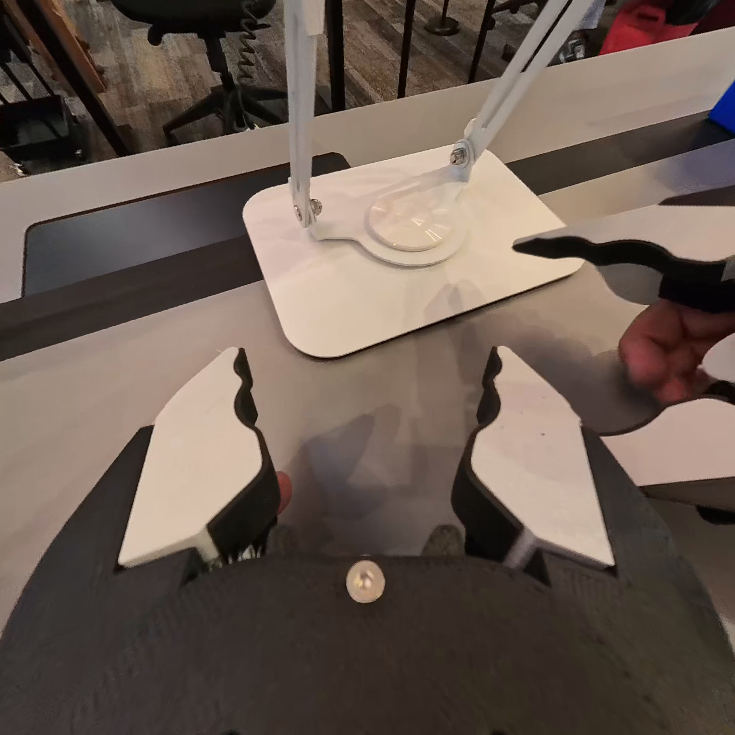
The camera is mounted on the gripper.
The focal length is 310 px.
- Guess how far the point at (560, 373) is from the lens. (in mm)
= 187
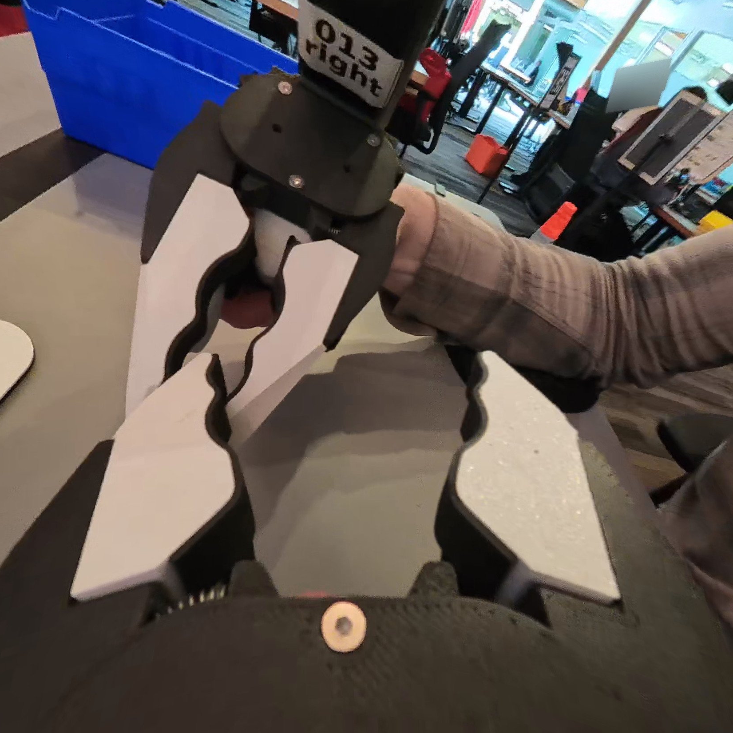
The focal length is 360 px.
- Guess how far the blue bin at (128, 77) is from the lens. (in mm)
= 305
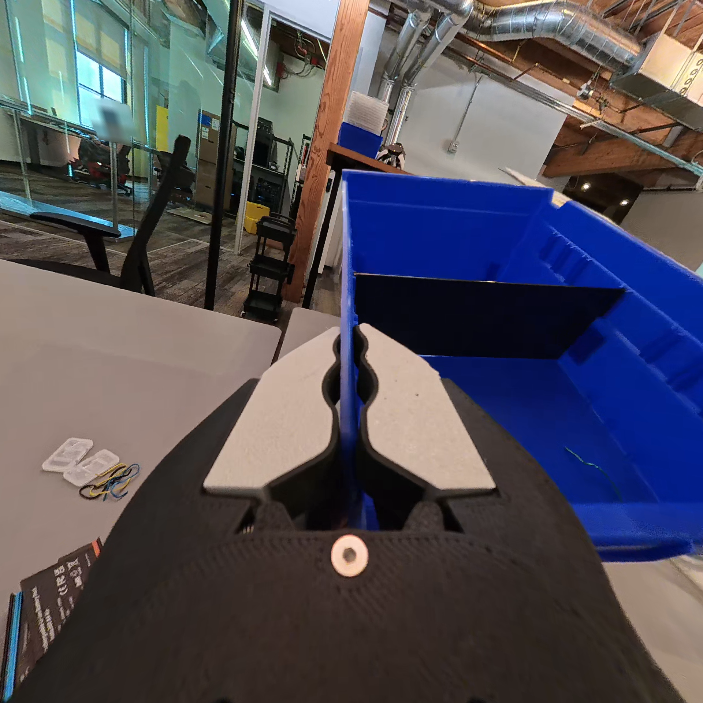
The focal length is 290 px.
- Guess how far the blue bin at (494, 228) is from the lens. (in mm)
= 307
